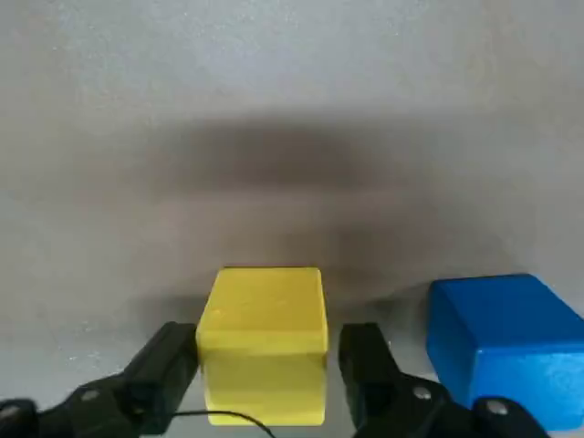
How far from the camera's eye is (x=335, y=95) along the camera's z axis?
0.141 m

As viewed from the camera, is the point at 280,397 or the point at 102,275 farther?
the point at 102,275

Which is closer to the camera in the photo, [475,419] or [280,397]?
[475,419]

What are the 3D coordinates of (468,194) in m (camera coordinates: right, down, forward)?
(0.078, -0.013, 0.157)

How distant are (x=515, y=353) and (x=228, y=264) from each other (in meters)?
0.125

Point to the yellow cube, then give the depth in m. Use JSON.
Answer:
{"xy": [265, 338], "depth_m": 0.128}

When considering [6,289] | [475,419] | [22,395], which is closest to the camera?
[475,419]

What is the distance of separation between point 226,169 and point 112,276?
8.1 cm

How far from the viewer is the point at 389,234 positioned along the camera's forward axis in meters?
0.165

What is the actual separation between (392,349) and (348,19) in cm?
16.1

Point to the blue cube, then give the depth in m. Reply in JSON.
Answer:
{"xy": [501, 341], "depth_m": 0.133}

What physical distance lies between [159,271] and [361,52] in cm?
13.4

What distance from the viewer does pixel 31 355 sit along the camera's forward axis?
0.636 feet

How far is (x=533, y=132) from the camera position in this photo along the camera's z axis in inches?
5.77

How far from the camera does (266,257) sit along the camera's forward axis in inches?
6.68

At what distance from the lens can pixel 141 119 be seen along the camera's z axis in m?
0.144

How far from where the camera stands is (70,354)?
194 millimetres

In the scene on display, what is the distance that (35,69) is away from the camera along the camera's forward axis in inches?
5.38

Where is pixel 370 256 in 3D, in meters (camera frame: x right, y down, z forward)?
(0.036, 0.016, 0.170)
